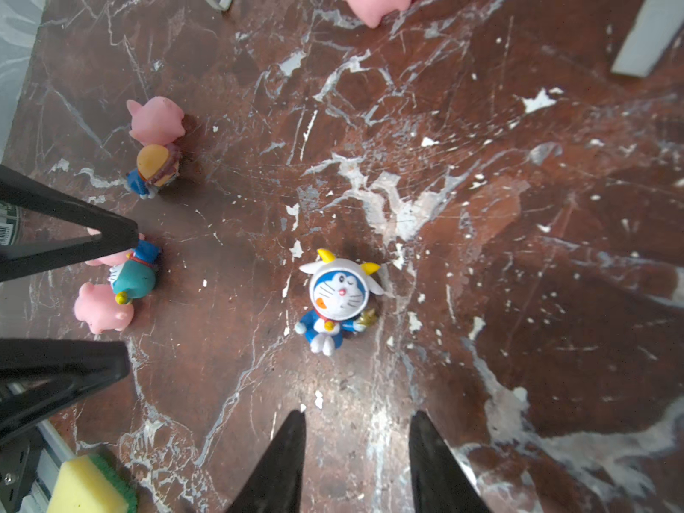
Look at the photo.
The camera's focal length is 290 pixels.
Is the white-hooded blue plastic figurine near column 338, row 302 less than 25 centimeters away from where the picture was taken? Return a boolean. true
At what distance from the camera does the surface at column 346, row 374 appear in centimetres? Answer in a sentence. The surface at column 346, row 374 is at a depth of 15 centimeters.
I want the one farther from the camera, the surface at column 402, row 378 or the surface at column 298, row 304. Answer in a sentence. Measured from the camera, the farther of the surface at column 402, row 378 and the surface at column 298, row 304 is the surface at column 298, row 304.
How far back from the lens is the surface at column 526, row 60 in centimetres? Answer in a sentence. Relative to the camera, the surface at column 526, row 60 sits at a depth of 13 centimeters.
Please tell me the depth of the surface at column 61, row 261 as seen from the camera. [centimetres] Answer in a sentence. The surface at column 61, row 261 appears at a camera distance of 15 centimeters.
